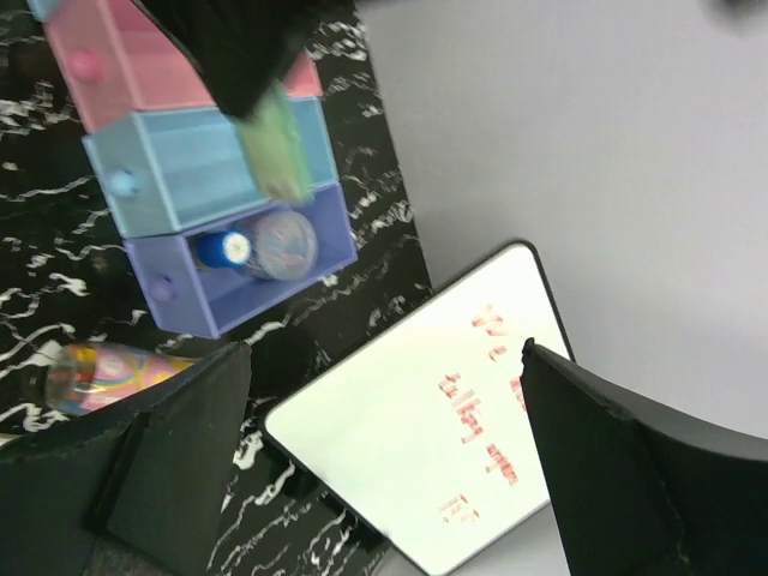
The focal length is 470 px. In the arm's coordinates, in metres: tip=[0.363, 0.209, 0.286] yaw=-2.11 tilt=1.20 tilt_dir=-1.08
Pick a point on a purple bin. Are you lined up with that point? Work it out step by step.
Purple bin: at (201, 303)
Going straight down, the gripper lands at: (63, 337)
Offset right in the image ~ 0.055 m
Offset up in the image ~ 0.023 m
Image right, in the arm's axes = (cos(yaw), sin(yaw)) = (cos(-2.11), sin(-2.11)) = (-0.513, -0.858)
Image up, in the arm's axes = (-sin(yaw), cos(yaw)) = (0.858, -0.513)
Move = offset right * image right + offset up * image up = 0.055 * (-0.513, -0.858) + 0.023 * (0.858, -0.513) = (-0.008, -0.059) m
Target = tip + move = (0.363, 0.209) + (-0.008, -0.059) = (0.355, 0.150) m
Length of the move = sqrt((-0.008)**2 + (-0.059)**2) = 0.060 m
Lined up (within 0.02 m)? 0.060 >= 0.02, so no
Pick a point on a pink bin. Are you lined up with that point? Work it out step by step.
Pink bin: at (121, 69)
Going straight down, the gripper lands at: (63, 337)
Offset right in the image ~ -0.001 m
Offset up in the image ~ 0.159 m
Image right, in the arm's axes = (cos(yaw), sin(yaw)) = (cos(-2.11), sin(-2.11)) = (-0.513, -0.858)
Image up, in the arm's axes = (-sin(yaw), cos(yaw)) = (0.858, -0.513)
Move = offset right * image right + offset up * image up = -0.001 * (-0.513, -0.858) + 0.159 * (0.858, -0.513) = (0.137, -0.081) m
Target = tip + move = (0.363, 0.209) + (0.137, -0.081) = (0.500, 0.128) m
Length of the move = sqrt(0.137**2 + (-0.081)**2) = 0.159 m
Lined up (within 0.02 m)? 0.159 >= 0.02, so no
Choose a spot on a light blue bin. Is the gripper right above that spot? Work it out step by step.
Light blue bin: at (172, 168)
Going straight down, the gripper lands at: (63, 337)
Offset right in the image ~ 0.068 m
Offset up in the image ~ 0.132 m
Image right, in the arm's axes = (cos(yaw), sin(yaw)) = (cos(-2.11), sin(-2.11)) = (-0.513, -0.858)
Image up, in the arm's axes = (-sin(yaw), cos(yaw)) = (0.858, -0.513)
Move = offset right * image right + offset up * image up = 0.068 * (-0.513, -0.858) + 0.132 * (0.858, -0.513) = (0.078, -0.126) m
Target = tip + move = (0.363, 0.209) + (0.078, -0.126) = (0.441, 0.083) m
Length of the move = sqrt(0.078**2 + (-0.126)**2) = 0.148 m
Lined up (within 0.02 m)? 0.148 >= 0.02, so no
